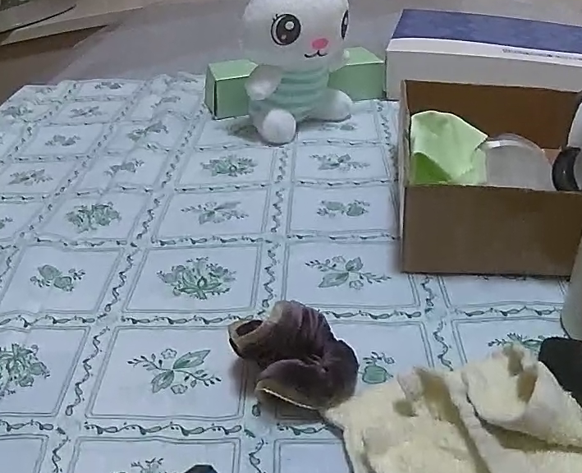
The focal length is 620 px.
<question>Which lies at a shorter distance from the camera: pixel (x=51, y=4) or pixel (x=424, y=242)? Answer in a sentence.</question>
<answer>In this photo, of pixel (x=51, y=4) and pixel (x=424, y=242), the one closer to the camera is pixel (x=424, y=242).</answer>
<question>How far does pixel (x=341, y=355) lie from the point of view of this shot? Answer in a sentence.</question>
<answer>The distance between the lens and pixel (x=341, y=355) is 30.1 cm.</answer>
<question>Estimate how far from the lens pixel (x=20, y=165) is. Answer in a sentence.</question>
<answer>In this image, the depth of pixel (x=20, y=165) is roughly 58.0 cm.</answer>
